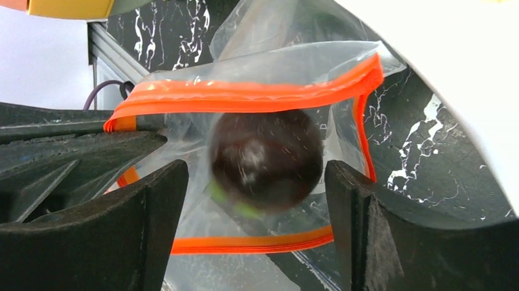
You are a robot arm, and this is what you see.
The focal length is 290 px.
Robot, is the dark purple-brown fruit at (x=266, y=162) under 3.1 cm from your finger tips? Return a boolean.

True

